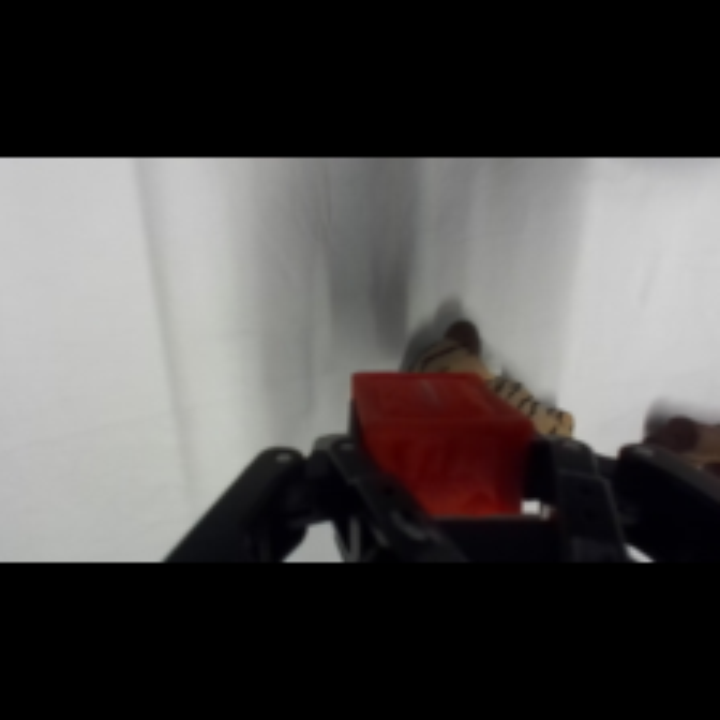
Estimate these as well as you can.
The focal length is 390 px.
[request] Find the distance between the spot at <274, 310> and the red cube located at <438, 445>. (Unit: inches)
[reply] ~8.2 in
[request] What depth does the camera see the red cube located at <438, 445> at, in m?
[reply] ~0.119 m
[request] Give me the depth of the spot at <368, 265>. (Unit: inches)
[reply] ~11.4 in
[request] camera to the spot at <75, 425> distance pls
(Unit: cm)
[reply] ~31.2 cm
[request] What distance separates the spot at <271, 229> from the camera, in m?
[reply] ~0.278 m
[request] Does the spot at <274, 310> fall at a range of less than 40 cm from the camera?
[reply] yes
